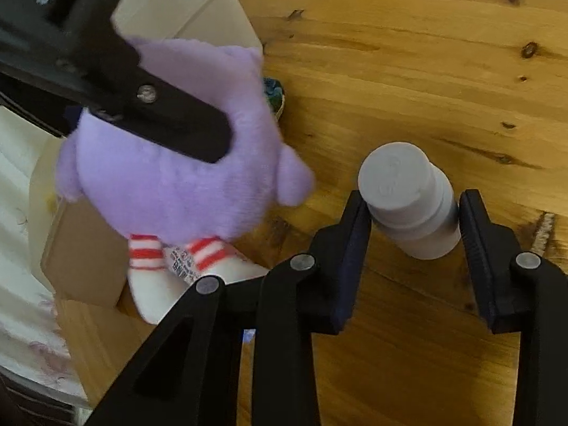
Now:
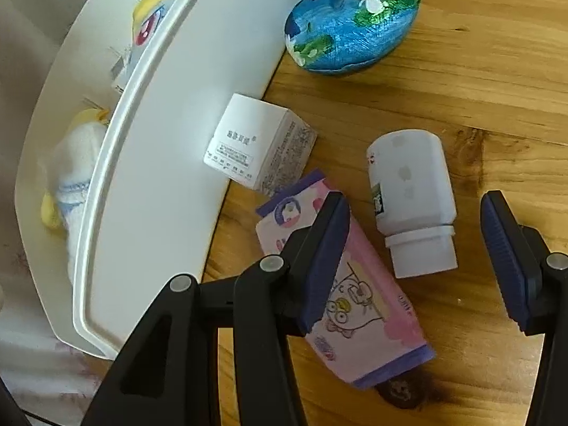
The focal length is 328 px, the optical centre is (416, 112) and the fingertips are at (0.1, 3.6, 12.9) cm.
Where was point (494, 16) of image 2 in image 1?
[343, 125]
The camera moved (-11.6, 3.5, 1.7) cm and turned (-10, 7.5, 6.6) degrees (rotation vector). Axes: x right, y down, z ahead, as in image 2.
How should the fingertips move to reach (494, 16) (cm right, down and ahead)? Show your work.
Same point in image 1: (343, 125)
Lens distortion: small
Corrected for the turn = (343, 125) rotated by (10, -7.5, -6.6) degrees = (294, 78)
Shift in x = 294 - 494 = -200 px
Pixels from centre = 294 - 416 = -122 px
Depth = (focal length · move right - pixels from centre · move ahead) / shift = (328 · (-11.6) - (-122) · 1.7) / (-200) = (-3804.8 - (-207.4)) / (-200) = -3597.4 / (-200) = 18.0 cm
Right of the camera ≈ 4.5 cm
Down from the camera ≈ -5.6 cm
From the fingertips = (right, down, depth) - fingertips = (4.5, -5.6, 18.0) - (0.1, 3.6, 12.9) = (4.4, -9.2, 5.1) cm
Is that point where the fingertips would close? no
